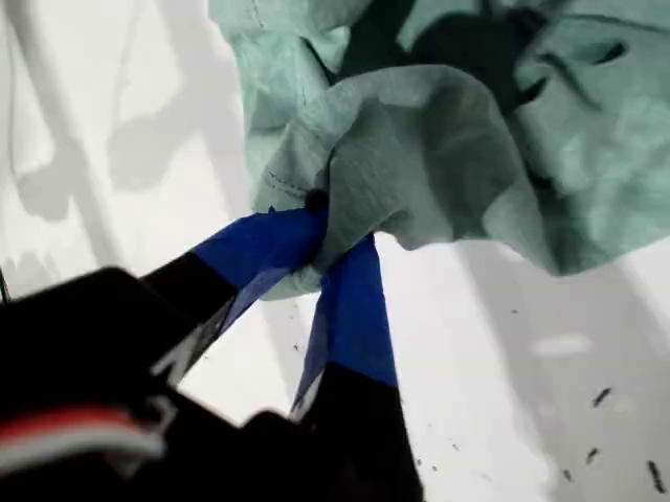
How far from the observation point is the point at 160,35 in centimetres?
30.0

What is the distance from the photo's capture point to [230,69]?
0.279m

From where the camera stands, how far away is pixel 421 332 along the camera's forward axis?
26.4cm

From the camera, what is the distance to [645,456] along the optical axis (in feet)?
0.731

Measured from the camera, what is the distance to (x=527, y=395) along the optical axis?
0.797 ft

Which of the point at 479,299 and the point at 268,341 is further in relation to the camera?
the point at 268,341

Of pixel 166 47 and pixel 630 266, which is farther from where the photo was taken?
pixel 166 47

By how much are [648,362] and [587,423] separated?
41mm

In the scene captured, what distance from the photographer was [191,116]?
0.306 metres

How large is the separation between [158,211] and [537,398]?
25.5 centimetres

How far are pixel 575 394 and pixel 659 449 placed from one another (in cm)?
3.8

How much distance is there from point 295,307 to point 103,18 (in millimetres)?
219

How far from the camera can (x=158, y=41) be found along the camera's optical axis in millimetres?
302

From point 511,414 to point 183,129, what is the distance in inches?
9.53

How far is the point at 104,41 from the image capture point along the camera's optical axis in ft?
1.087

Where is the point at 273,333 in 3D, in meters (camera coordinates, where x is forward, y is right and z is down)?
(0.326, -0.037, 0.052)

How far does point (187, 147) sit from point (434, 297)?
0.573 ft

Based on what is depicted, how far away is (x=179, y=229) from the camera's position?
1.117ft

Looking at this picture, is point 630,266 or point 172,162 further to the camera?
point 172,162

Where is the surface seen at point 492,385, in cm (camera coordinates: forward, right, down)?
(25.2, 7.8, 6.6)

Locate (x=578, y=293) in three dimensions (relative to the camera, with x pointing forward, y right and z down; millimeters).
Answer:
(217, 103, 18)
